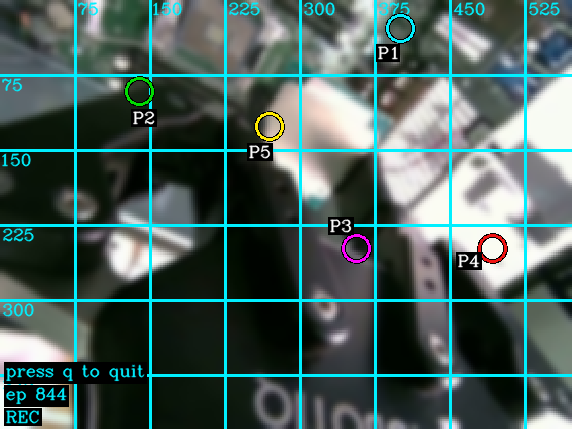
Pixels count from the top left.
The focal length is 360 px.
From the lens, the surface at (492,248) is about 481 mm away.
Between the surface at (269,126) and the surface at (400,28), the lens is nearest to the surface at (269,126).
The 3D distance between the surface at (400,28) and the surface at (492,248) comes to 336 mm.
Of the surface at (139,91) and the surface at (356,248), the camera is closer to the surface at (139,91).
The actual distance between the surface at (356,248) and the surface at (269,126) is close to 60 mm.
